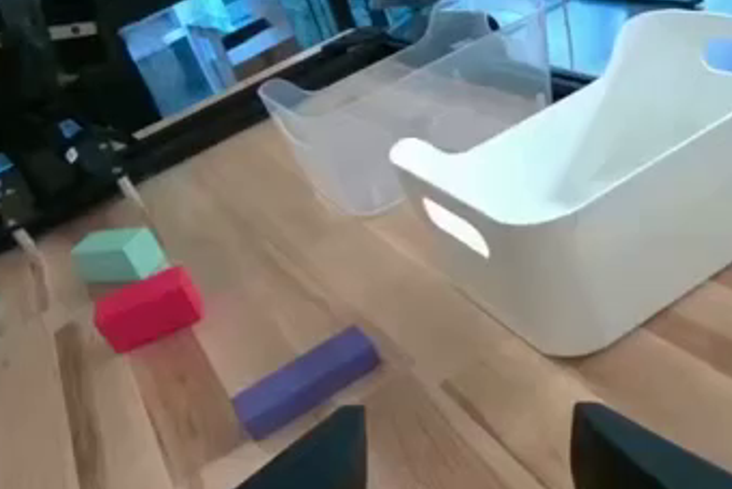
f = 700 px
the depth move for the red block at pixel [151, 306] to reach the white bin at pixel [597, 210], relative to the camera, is closer
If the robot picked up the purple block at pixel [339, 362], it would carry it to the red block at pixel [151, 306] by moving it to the left in the frame.
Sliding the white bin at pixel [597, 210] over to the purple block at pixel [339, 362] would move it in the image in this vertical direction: down.
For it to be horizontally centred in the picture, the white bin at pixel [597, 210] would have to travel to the left.
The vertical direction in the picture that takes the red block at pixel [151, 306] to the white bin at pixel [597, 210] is up.
